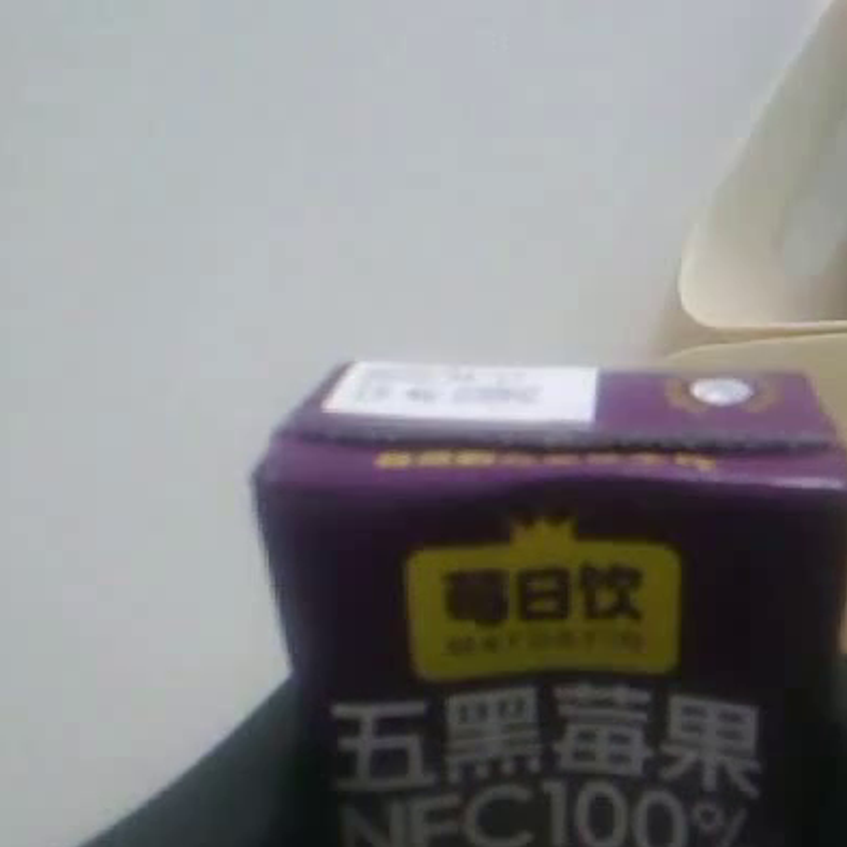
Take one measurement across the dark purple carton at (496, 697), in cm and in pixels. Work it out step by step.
True size ≈ 4.5 cm
Endpoints: (304, 697), (826, 697)
Apparent size = 826 - 304 = 522 px
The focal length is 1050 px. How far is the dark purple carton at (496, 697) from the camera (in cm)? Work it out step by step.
Depth = focal length × true size / apparent size = 1050 × 4.5 / 522 = 9.1 cm
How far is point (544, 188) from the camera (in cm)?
33.0
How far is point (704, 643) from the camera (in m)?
0.09
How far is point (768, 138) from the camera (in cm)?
36.6
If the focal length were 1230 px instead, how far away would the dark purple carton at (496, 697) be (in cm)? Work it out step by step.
Depth = focal length × true size / apparent size = 1230 × 4.5 / 522 = 10.6 cm
